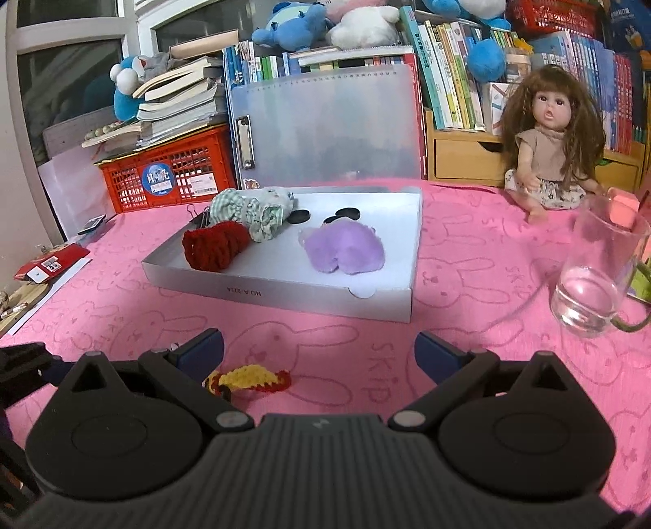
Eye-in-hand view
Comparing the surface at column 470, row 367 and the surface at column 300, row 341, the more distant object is the surface at column 300, row 341.
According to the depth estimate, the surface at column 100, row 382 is 65 mm from the camera.
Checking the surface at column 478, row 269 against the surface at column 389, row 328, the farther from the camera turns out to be the surface at column 478, row 269.
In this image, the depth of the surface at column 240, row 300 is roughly 279 mm.
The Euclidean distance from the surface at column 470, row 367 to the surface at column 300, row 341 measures 169 mm.
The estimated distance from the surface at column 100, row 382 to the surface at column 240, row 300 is 215 mm.
